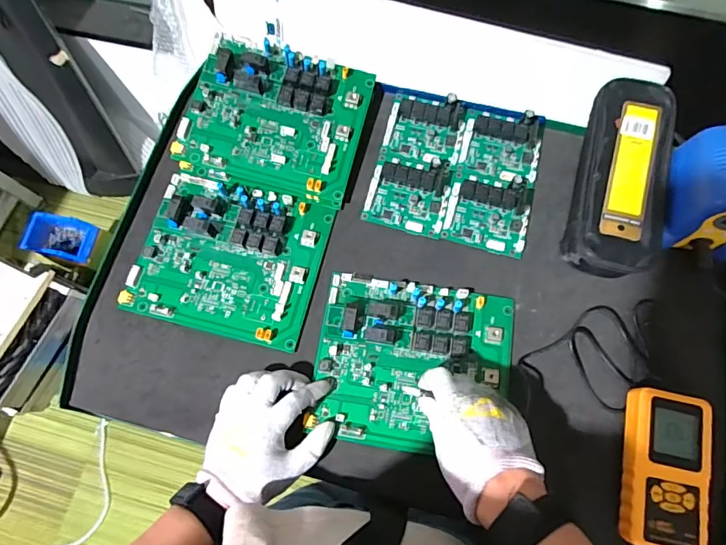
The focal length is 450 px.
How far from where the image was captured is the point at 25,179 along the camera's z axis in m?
1.350

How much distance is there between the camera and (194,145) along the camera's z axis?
51.9 centimetres

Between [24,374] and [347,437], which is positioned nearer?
[347,437]

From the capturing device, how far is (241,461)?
41.5cm

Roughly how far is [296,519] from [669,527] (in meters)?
0.333

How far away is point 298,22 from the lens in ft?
2.848

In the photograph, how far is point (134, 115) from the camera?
4.234 ft

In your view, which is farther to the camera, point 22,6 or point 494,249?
point 22,6

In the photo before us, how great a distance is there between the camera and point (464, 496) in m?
0.349

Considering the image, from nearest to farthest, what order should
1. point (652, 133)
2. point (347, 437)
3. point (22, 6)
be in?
1. point (347, 437)
2. point (652, 133)
3. point (22, 6)

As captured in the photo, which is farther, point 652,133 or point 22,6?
point 22,6

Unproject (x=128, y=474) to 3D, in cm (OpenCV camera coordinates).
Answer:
(-66.0, 57.1, 128.0)

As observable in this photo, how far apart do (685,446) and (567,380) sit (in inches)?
4.46

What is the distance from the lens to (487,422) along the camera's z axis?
1.193ft

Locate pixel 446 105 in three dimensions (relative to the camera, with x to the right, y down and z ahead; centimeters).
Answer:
(10.1, -20.3, 55.1)

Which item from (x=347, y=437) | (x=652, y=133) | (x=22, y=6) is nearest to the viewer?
(x=347, y=437)

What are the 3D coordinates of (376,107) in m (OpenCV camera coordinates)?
(0.017, -0.208, 0.573)

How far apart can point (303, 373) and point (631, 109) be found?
18.59 inches

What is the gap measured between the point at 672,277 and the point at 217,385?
49.4 cm

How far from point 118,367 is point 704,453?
582mm

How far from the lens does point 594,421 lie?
1.517 ft

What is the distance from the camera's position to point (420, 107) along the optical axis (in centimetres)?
55.4

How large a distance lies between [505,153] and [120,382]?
1.649 feet
